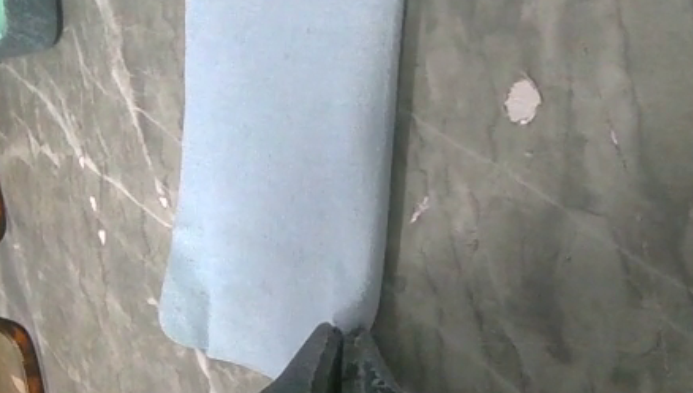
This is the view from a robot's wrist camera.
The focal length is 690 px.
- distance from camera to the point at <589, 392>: 11.8 cm
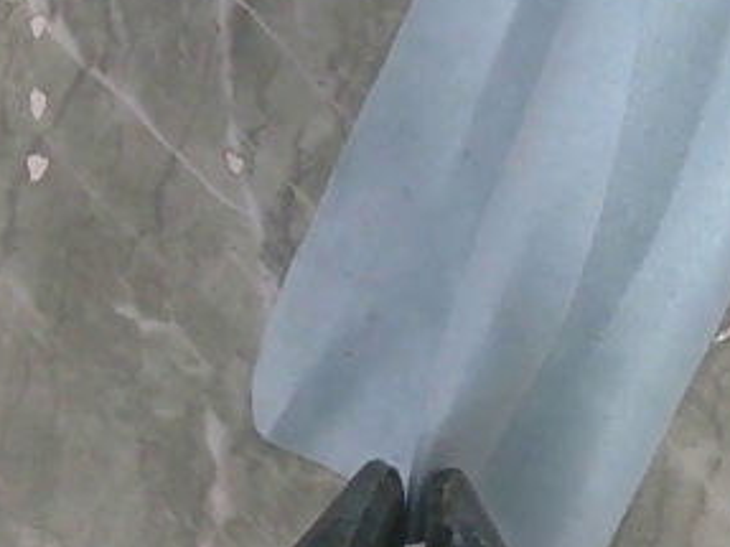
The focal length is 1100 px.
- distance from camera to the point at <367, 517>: 11.7 cm
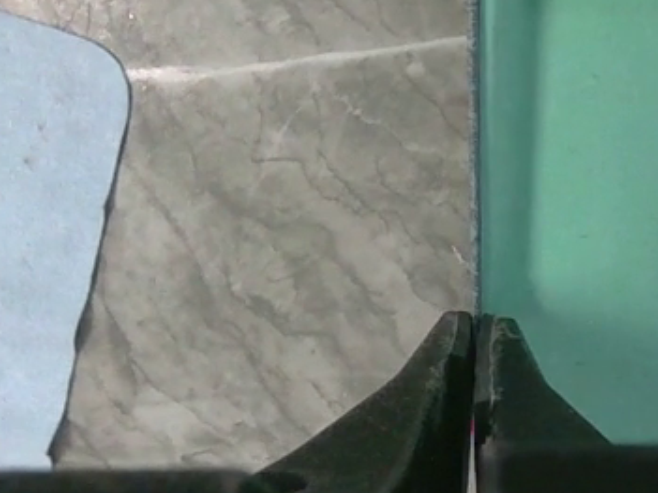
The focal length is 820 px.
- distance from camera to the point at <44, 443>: 18.5 cm
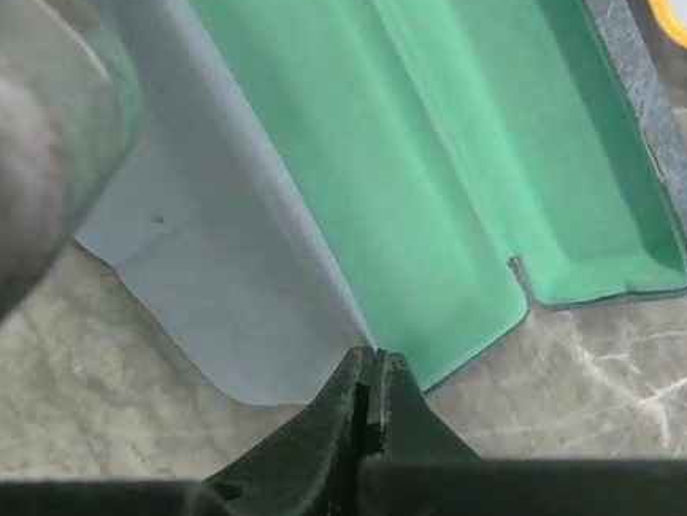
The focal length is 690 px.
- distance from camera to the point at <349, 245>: 21.8 cm
